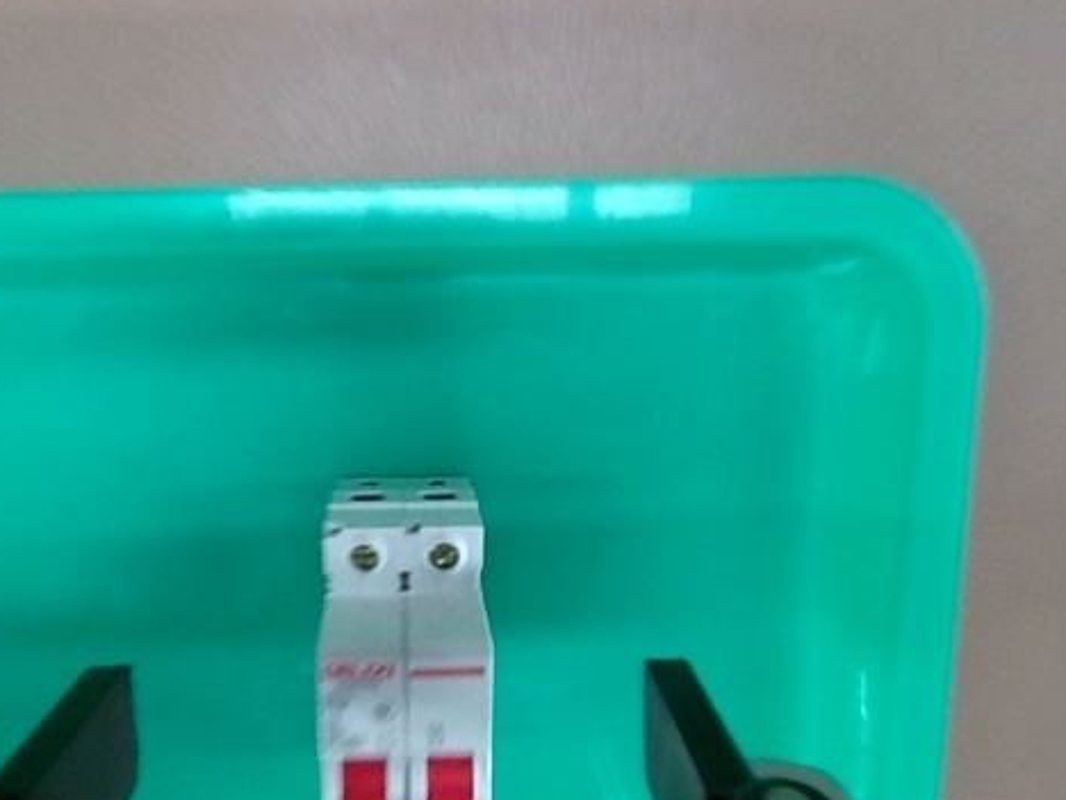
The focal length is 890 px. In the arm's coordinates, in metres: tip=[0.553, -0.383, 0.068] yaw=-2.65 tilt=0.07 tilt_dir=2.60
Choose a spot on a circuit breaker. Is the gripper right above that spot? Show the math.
Circuit breaker: pixel (404, 664)
Where the gripper would land: (390, 644)
Error right in the image ≈ 0.003 m
Error up in the image ≈ -0.003 m
Image right, in the arm's axes = (cos(yaw), sin(yaw)) = (cos(-2.65), sin(-2.65)) = (-0.882, -0.472)
Image up, in the arm's axes = (-sin(yaw), cos(yaw)) = (0.472, -0.882)
Move = error right * image right + error up * image up = 0.003 * (-0.882, -0.472) + (-0.003) * (0.472, -0.882) = (-0.004, 0.001) m
Target = tip + move = (0.553, -0.383) + (-0.004, 0.001) = (0.549, -0.382) m
Length of the move = sqrt((-0.004)^2 + 0.001^2) = 0.004 m
Lined up (within 0.02 m)? 0.004 < 0.02, so yes
